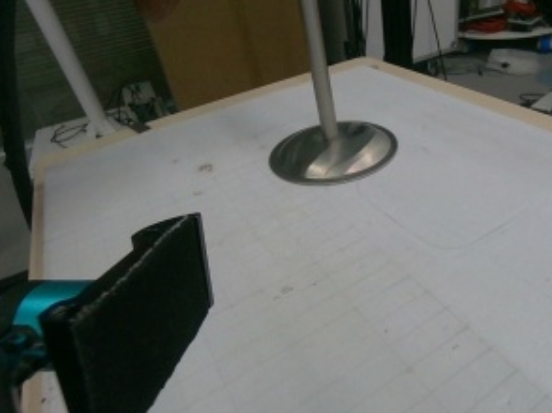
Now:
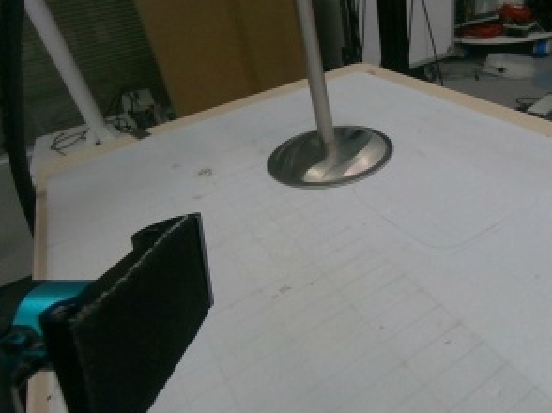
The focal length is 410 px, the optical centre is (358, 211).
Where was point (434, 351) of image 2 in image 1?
[441, 357]
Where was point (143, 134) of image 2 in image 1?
[143, 127]
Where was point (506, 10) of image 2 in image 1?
[510, 4]
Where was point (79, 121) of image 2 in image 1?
[80, 113]
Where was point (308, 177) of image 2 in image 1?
[310, 173]
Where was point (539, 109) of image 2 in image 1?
[543, 106]
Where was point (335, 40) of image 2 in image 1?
[338, 34]
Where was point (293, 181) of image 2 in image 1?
[295, 177]
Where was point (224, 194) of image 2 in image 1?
[225, 190]
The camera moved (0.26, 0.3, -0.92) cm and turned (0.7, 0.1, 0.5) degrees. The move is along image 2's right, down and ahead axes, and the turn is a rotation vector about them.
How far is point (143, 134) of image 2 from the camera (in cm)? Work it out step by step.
In image 1: (143, 127)
Lens distortion: small
Without the rotation = (143, 127) rotated by (-0.7, -0.1, -0.5) degrees = (142, 134)
Parallax in x = 142 − 143 = -1 px, too small to triangulate
Depth ≈ 61.9 cm
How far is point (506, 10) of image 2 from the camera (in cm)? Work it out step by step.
In image 1: (510, 4)
Lens distortion: small
Without the rotation = (510, 4) rotated by (-0.7, -0.1, -0.5) degrees = (506, 9)
Parallax in y = 9 − 10 = -1 px, too small to triangulate
Depth ≈ 299.1 cm
